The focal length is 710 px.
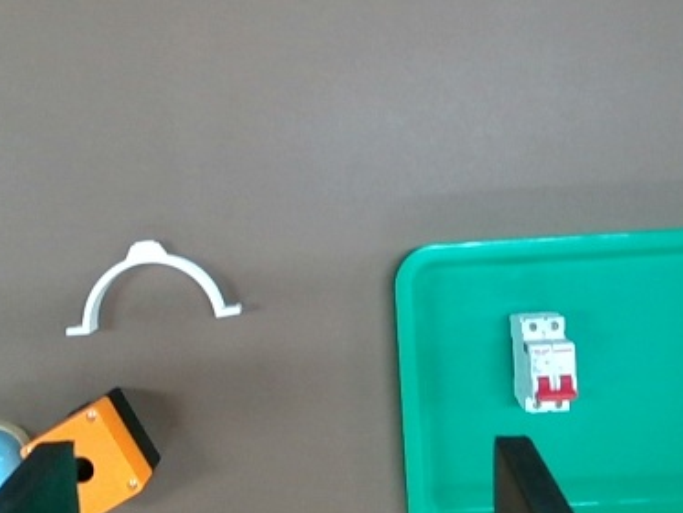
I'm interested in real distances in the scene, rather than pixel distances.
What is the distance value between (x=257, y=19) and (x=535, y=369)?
373 mm

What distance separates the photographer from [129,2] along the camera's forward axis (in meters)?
0.602

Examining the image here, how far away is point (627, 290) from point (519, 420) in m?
0.147

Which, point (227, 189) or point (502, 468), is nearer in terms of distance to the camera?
point (502, 468)

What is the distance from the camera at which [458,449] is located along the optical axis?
0.638 meters

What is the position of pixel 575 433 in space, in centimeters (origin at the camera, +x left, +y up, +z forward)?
(-20.5, -15.3, 63.6)

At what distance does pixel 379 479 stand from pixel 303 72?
363 mm

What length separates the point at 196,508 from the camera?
646mm

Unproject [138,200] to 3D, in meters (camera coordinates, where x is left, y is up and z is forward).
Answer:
(0.179, 0.050, 0.619)

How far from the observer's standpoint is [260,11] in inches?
23.70

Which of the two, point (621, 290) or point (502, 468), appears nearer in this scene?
point (502, 468)

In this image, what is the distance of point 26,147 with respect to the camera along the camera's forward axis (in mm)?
615

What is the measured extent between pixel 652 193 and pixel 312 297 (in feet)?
1.018

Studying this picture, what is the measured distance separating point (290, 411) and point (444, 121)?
28.7 centimetres

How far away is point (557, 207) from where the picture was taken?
24.32 inches

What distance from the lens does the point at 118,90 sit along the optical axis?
0.609m

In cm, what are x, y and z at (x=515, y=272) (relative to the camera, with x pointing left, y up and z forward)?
(-15.1, -1.3, 62.3)

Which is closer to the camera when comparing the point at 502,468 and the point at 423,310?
the point at 502,468

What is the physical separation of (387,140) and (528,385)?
0.767ft

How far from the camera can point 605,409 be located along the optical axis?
0.634 meters

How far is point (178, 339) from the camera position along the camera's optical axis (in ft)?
2.070
